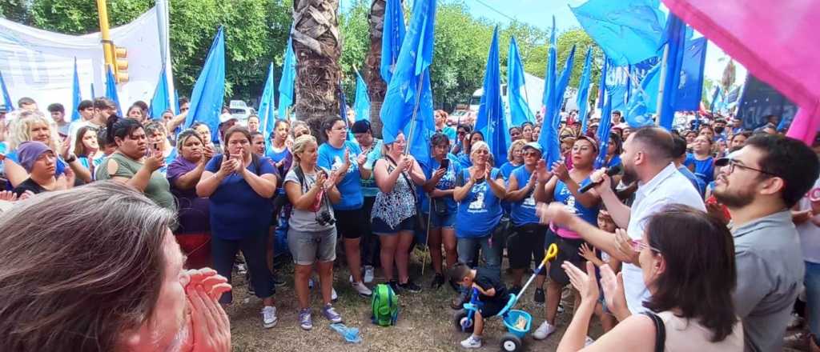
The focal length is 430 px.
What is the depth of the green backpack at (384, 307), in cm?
393.9
